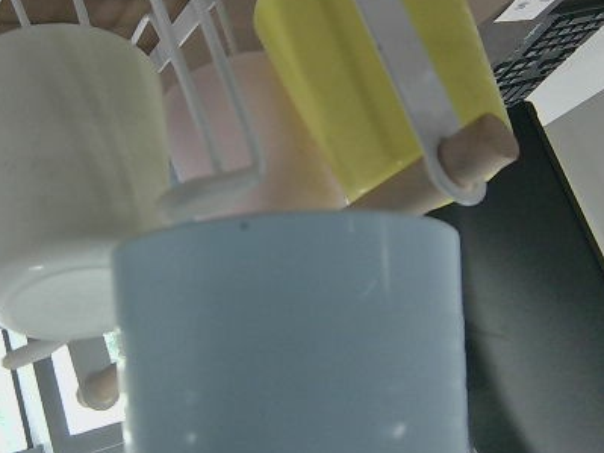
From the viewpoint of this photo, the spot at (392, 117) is 21.3 centimetres away.
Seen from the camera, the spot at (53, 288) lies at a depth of 19.4 centimetres.
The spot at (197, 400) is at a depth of 11.8 centimetres.
